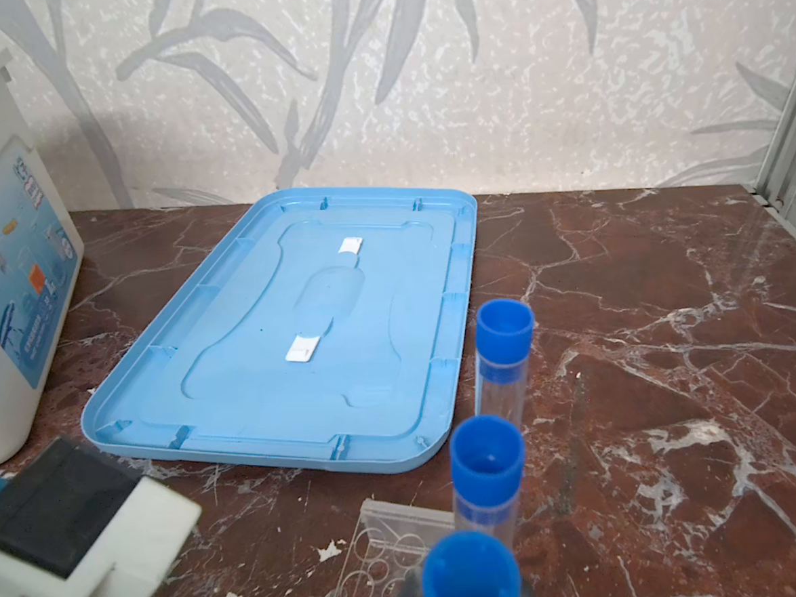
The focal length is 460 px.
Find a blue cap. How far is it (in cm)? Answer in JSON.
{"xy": [470, 570], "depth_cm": 8.0}
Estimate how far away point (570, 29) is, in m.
0.481
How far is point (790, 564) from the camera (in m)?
0.235
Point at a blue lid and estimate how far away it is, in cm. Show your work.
Pixel: (487, 448)
Edges: (451, 461), (524, 461)
Apparent span = 524 - 451 = 73 px
True span ≈ 1.7 cm
Depth = focal length × true span / apparent span = 460 × 1.7 / 73 = 10.7 cm
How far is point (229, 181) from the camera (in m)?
0.572
